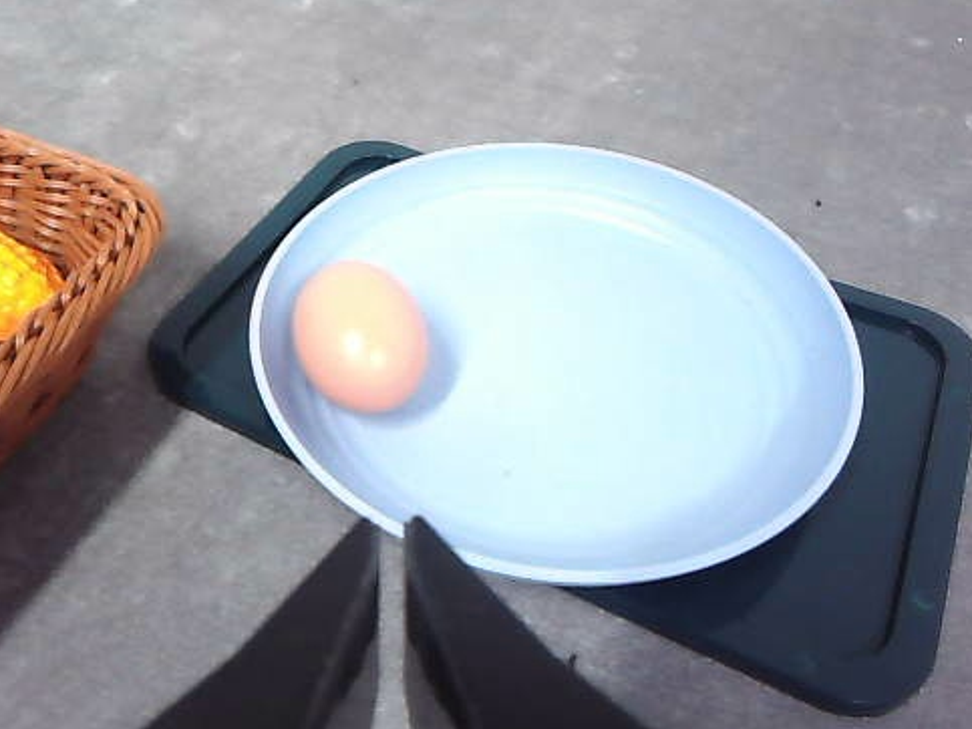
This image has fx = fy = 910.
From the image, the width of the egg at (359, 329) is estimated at 1.7 in.
